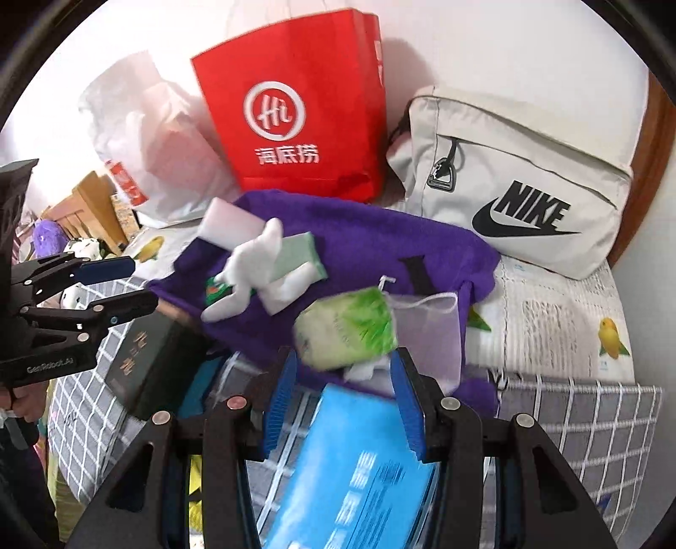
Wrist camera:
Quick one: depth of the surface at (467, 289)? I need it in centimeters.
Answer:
Its depth is about 22.6 cm.
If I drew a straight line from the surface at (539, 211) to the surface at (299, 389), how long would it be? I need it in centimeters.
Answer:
Just about 31.4 cm.
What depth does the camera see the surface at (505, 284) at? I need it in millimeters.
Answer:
I'd estimate 262 mm.
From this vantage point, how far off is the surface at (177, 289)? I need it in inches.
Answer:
About 10.6 in.
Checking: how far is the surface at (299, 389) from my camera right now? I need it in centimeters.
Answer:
Around 22.4 cm.
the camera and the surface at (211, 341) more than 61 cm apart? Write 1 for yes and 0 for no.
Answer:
0
